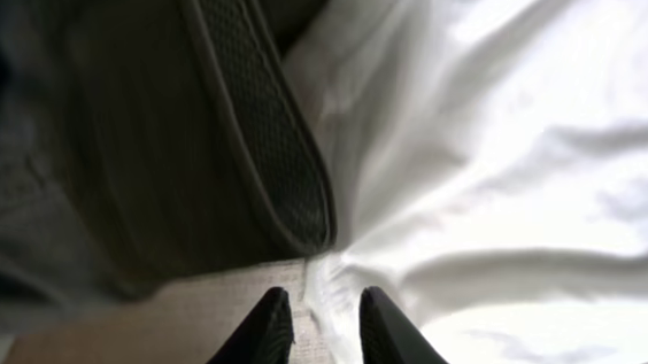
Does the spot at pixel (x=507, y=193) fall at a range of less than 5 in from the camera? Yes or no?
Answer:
No.
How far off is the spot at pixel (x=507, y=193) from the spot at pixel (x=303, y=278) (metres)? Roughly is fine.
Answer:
0.09 m.
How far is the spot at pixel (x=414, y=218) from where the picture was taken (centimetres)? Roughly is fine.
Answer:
15 cm.
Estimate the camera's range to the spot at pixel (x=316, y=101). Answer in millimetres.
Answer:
133 mm.
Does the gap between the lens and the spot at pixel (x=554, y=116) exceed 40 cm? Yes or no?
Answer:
No.
